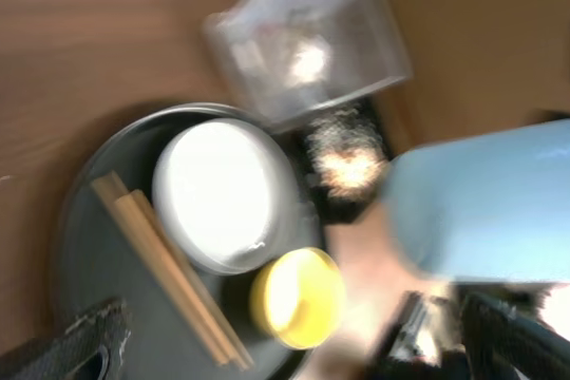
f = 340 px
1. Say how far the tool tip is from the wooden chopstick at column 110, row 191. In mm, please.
305
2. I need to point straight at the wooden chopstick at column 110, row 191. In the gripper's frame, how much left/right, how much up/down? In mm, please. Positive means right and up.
[-184, -77]
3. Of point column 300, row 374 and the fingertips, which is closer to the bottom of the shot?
point column 300, row 374
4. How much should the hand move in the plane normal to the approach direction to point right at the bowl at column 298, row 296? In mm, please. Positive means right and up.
[2, -273]
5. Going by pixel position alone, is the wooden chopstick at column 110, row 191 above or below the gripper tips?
above
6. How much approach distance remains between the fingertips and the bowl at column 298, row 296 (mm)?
297
